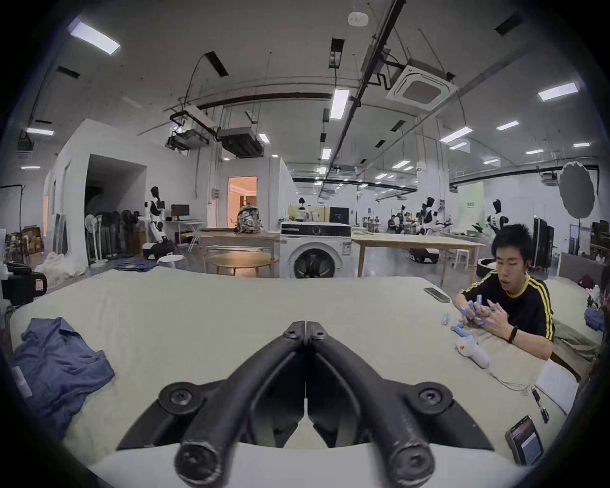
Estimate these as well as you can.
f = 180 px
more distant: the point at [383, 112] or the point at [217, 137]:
point at [383, 112]
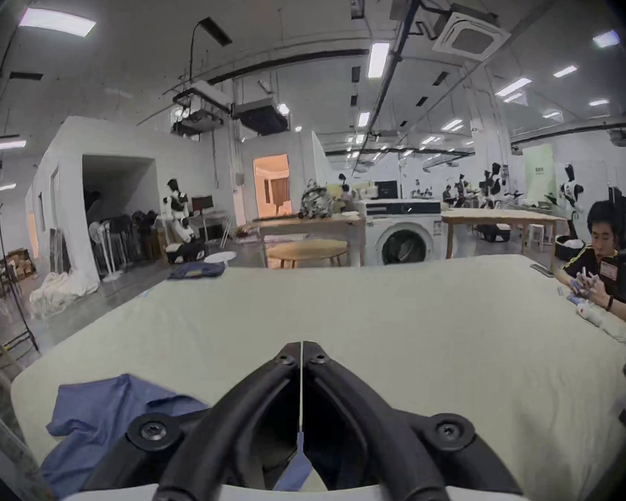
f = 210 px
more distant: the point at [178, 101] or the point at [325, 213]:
point at [178, 101]
